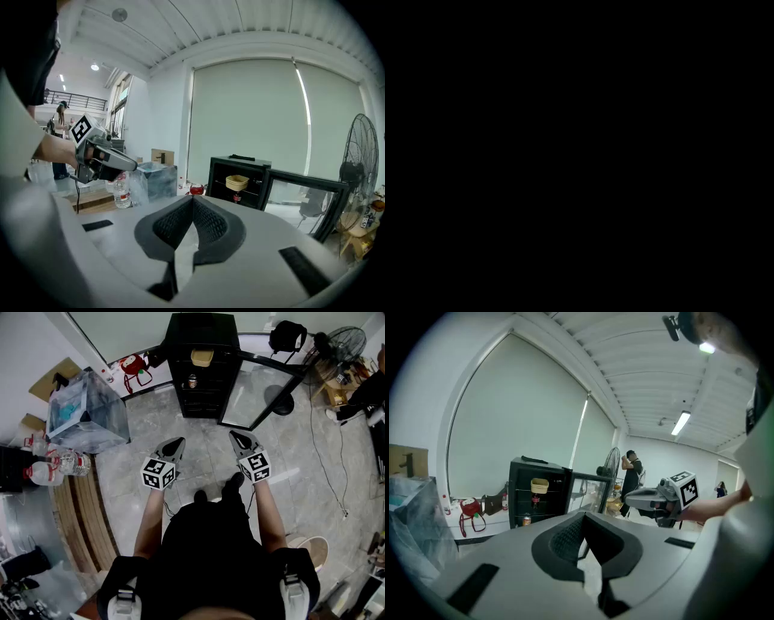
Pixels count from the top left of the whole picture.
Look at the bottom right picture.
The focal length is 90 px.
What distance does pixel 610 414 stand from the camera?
99.13 inches

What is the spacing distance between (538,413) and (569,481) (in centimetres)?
109.8

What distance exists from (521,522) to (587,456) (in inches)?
70.81

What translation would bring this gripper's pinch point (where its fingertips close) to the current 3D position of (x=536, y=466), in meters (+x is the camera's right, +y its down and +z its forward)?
(-0.288, -0.053, 0.414)

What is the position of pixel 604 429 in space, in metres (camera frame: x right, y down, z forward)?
(0.644, -1.103, 2.536)

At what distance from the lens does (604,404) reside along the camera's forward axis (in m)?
2.126

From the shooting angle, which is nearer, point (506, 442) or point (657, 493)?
point (657, 493)

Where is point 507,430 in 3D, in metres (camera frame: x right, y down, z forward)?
(-0.876, -0.428, 0.839)

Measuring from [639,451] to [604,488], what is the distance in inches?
146.43

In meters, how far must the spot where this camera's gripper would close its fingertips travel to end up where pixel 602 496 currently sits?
0.734

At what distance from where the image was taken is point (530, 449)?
112.0 cm

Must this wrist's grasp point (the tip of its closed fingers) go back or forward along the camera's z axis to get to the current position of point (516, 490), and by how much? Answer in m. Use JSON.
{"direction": "forward", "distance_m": 0.381}

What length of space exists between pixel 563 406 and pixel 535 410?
53.0cm

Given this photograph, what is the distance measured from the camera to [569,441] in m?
1.635

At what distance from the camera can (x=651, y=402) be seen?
1715 mm

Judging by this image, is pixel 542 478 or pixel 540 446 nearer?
pixel 542 478

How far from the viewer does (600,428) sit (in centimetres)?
236.3

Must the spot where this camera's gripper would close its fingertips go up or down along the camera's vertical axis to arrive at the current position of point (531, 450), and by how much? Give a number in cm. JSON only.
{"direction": "up", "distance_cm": 28.2}

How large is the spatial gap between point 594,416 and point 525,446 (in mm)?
1719

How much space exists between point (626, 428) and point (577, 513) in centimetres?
438.8

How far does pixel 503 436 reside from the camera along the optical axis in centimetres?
83.0

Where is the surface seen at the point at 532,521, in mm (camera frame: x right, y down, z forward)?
(-402, 439, 615)

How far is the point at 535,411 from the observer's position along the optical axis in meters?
1.044

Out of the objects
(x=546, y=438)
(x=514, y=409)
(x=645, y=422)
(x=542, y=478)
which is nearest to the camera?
(x=542, y=478)

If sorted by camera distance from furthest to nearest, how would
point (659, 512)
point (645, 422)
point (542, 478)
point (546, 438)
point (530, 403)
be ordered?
point (645, 422), point (546, 438), point (530, 403), point (542, 478), point (659, 512)

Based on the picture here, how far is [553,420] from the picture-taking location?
1.293 meters
